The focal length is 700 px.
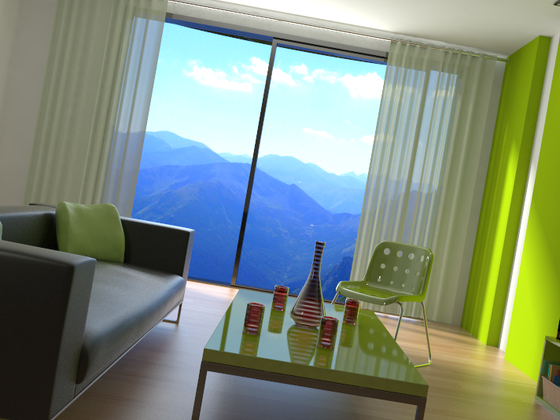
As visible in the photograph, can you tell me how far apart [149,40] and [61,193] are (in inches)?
64.7

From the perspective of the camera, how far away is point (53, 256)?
2106mm

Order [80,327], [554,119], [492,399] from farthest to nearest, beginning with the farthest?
[554,119] > [492,399] > [80,327]

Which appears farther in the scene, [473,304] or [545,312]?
[473,304]

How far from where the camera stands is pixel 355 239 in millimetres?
12766

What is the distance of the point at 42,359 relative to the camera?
6.73ft

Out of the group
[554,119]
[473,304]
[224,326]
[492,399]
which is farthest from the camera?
[473,304]

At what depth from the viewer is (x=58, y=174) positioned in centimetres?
659

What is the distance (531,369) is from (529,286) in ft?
2.02

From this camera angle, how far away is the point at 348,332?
3.27m

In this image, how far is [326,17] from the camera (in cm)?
641

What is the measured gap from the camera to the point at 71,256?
2.17m

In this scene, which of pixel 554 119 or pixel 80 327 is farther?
pixel 554 119

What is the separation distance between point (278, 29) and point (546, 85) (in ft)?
8.31

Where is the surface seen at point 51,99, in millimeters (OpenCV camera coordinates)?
(-2117, -1027, 6580)

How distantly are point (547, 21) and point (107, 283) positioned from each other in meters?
3.96

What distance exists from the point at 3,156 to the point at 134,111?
1.34 m

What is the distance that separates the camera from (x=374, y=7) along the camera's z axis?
582cm

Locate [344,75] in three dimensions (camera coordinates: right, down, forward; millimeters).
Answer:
(1200, -2476, 12825)

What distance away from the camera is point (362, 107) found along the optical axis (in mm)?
12780

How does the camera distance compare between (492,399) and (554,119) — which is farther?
(554,119)

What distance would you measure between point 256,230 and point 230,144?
166 cm

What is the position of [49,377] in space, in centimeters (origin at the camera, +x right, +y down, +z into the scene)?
(-67, 49, 205)
